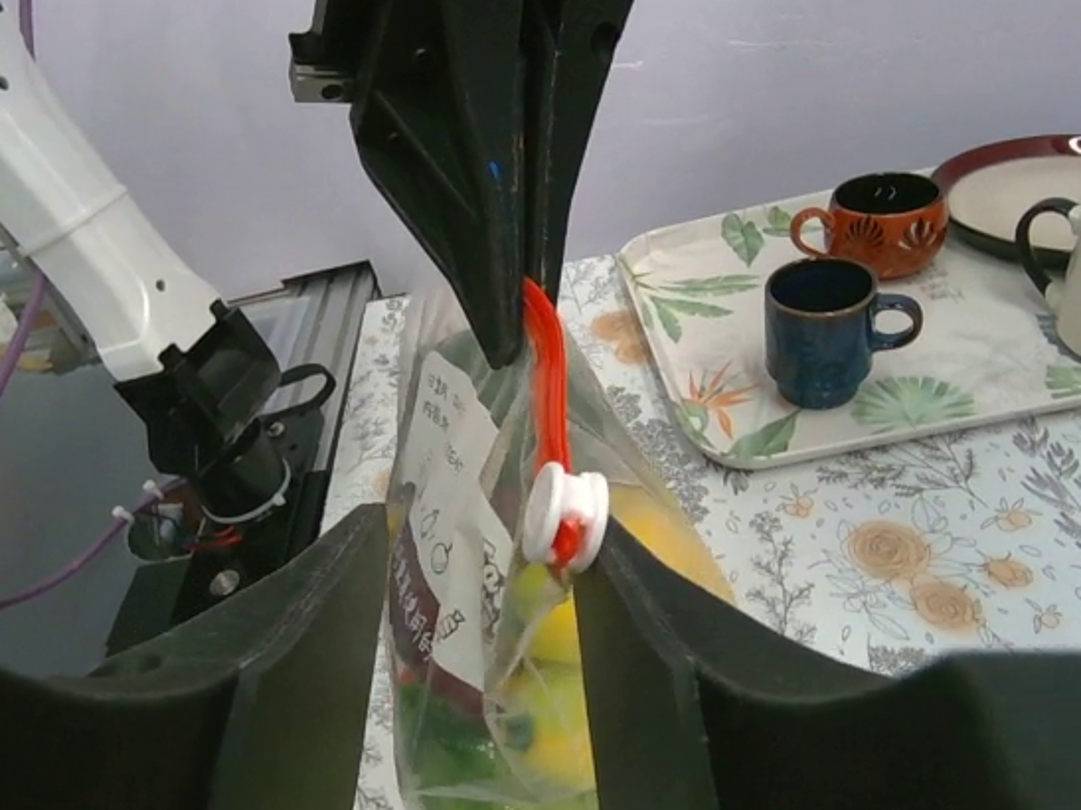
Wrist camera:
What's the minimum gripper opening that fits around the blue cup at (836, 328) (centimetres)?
~8 centimetres

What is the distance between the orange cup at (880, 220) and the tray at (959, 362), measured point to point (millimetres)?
~114 millimetres

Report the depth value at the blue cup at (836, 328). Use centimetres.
~45 centimetres

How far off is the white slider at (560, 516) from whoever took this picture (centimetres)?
~12 centimetres

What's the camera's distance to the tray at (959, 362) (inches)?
~20 inches

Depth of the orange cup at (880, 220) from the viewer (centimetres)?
~54 centimetres

